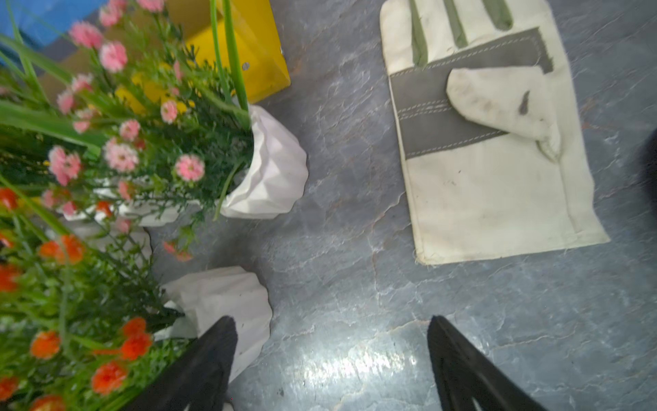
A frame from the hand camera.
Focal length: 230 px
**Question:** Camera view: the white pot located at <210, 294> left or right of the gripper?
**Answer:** I'm going with left.

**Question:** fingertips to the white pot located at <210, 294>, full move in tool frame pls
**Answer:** It's 0.094 meters left, 0.053 meters down and 0.066 meters forward.

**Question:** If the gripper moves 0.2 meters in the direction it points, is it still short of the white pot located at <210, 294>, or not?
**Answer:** No

